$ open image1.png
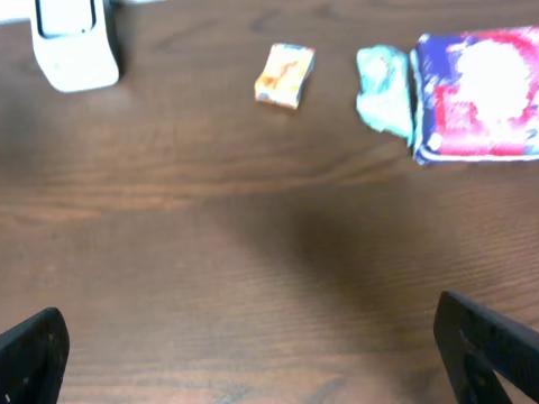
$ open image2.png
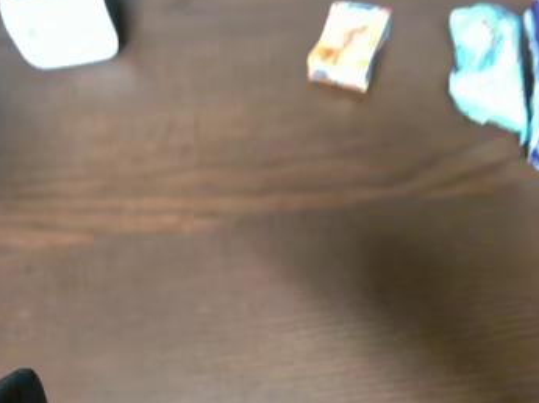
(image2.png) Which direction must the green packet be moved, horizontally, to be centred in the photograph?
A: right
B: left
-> B
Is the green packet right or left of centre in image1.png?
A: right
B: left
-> A
